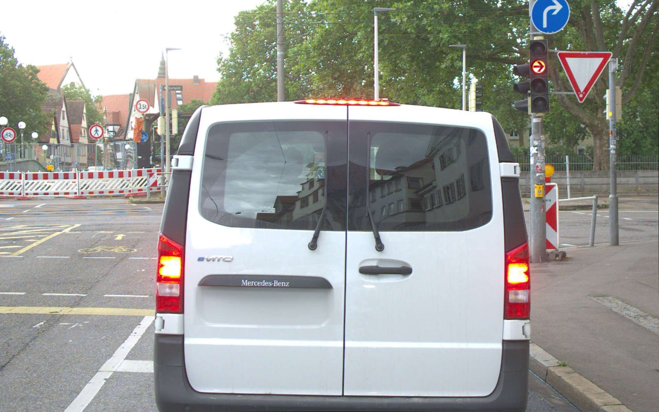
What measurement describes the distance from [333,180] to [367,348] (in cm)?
80

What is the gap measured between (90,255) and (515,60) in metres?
33.6

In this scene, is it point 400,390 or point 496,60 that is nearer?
point 400,390

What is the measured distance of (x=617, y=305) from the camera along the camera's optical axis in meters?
12.8

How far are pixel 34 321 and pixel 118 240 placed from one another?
10290 millimetres

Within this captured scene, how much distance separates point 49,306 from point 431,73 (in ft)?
135

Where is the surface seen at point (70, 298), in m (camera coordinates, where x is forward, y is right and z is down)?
(13.16, -2.88, 1.08)

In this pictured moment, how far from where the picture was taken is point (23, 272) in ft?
52.0

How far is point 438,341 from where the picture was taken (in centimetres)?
546

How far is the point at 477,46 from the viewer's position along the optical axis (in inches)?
1903

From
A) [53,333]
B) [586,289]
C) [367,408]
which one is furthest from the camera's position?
[586,289]

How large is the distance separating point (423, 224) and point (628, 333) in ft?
18.9

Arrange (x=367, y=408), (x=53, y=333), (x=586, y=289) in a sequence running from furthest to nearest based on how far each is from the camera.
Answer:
(x=586, y=289), (x=53, y=333), (x=367, y=408)

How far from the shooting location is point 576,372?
28.0 ft

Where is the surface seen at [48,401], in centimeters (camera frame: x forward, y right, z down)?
(774, -184, 131)

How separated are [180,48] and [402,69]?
1185 centimetres

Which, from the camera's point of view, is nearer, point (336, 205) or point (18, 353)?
point (336, 205)

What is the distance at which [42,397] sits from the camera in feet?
26.2

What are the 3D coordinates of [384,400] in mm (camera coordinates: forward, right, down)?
(5478, 266, 918)

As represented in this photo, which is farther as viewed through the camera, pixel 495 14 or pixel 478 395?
pixel 495 14

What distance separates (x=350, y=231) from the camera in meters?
5.41

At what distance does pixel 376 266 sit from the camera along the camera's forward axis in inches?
214

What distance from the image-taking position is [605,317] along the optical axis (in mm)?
11734
